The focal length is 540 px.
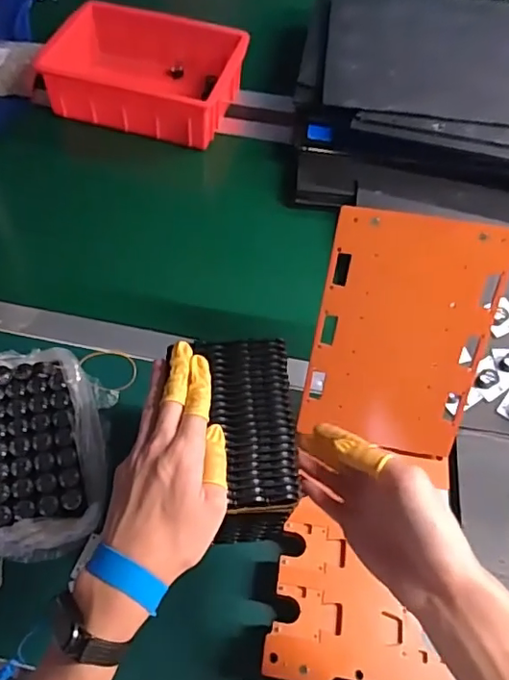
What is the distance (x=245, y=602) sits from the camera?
1.651 ft

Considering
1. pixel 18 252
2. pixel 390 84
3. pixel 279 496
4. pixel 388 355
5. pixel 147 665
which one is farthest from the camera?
pixel 18 252

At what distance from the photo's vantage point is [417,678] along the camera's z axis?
0.46 meters

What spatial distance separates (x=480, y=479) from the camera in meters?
0.60

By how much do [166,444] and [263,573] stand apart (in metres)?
0.22

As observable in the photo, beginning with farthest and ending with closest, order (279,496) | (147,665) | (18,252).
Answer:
(18,252) → (147,665) → (279,496)

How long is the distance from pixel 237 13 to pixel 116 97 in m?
0.52

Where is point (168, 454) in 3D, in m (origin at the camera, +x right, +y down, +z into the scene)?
(-0.060, 0.080, 0.366)

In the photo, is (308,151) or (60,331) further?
(308,151)

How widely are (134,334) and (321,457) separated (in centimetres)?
31.4

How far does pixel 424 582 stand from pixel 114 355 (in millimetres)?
448

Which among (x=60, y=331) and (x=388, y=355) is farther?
(x=60, y=331)

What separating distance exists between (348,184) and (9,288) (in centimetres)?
81.5

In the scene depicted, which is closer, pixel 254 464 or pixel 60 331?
pixel 254 464

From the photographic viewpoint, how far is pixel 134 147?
3.036 feet

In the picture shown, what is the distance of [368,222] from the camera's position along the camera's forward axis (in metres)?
0.50

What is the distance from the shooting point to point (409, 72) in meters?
0.83

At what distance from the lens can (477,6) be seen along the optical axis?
917 mm

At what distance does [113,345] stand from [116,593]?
383 millimetres

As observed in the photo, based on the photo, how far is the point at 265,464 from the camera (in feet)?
1.31

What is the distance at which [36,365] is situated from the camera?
23.42 inches

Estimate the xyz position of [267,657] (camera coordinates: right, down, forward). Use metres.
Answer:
(0.011, 0.284, 0.463)

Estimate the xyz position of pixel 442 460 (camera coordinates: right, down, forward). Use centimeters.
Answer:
(19.8, 12.9, 57.9)
